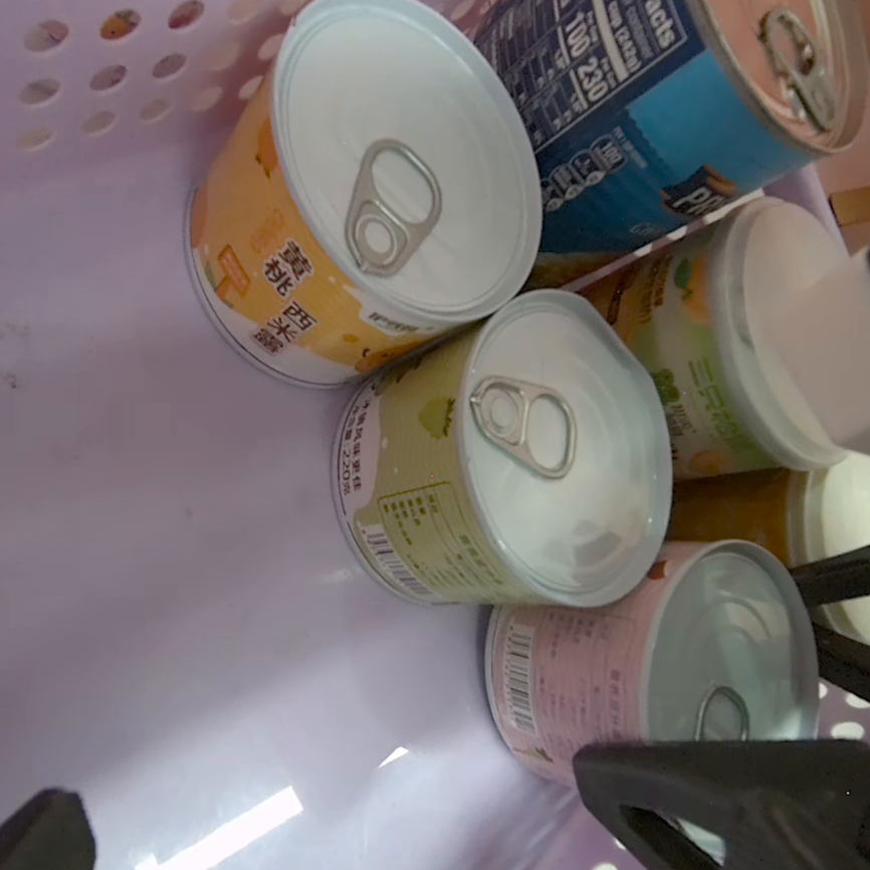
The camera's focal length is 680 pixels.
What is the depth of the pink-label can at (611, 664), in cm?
19.1
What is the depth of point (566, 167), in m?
0.18
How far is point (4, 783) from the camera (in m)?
0.14
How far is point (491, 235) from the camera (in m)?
0.17
